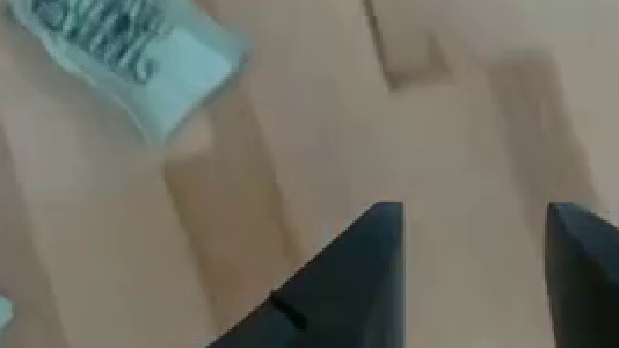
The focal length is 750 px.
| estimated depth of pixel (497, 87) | 18.6 centimetres |
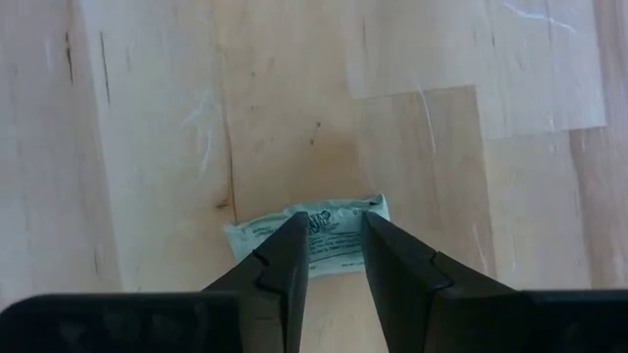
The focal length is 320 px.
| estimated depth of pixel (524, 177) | 11.1 centimetres |
